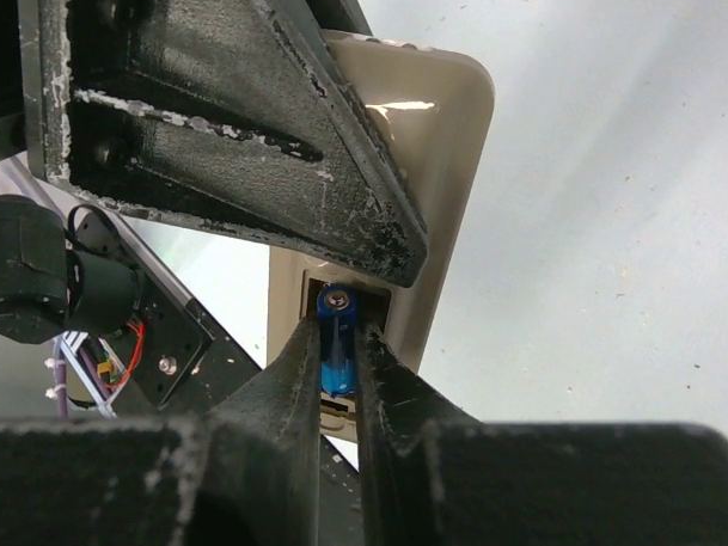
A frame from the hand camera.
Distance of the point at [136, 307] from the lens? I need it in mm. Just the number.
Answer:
417
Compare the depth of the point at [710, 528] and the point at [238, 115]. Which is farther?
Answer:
point at [238, 115]
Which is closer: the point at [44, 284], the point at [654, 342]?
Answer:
point at [654, 342]
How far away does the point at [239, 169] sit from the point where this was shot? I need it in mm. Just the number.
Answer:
111
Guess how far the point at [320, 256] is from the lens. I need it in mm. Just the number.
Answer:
118
